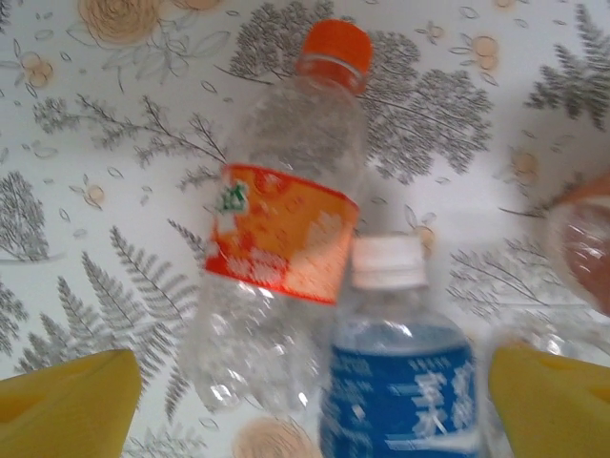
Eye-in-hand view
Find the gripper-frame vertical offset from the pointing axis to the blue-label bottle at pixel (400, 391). down by 3.2 cm
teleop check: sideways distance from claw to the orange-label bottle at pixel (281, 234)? left by 1.1 cm
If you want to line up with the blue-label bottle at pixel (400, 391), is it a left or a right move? right
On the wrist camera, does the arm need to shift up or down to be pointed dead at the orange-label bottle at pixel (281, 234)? up
